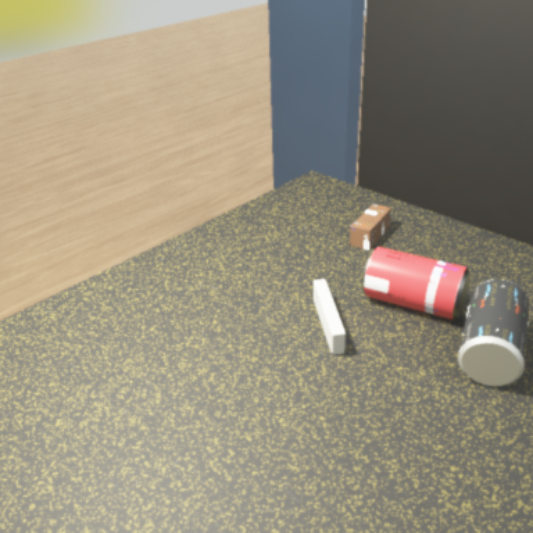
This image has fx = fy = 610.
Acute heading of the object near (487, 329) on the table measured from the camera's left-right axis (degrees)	68
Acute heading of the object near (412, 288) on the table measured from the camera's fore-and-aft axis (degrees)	60
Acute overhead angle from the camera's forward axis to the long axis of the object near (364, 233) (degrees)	33
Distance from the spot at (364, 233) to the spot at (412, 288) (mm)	175
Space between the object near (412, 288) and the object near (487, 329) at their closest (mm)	9
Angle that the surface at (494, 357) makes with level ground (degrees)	90
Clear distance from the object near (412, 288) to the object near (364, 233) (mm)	80
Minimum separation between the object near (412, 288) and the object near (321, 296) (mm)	45
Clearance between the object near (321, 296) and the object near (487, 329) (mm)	125
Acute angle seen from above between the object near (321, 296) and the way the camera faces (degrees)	6
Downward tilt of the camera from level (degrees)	33
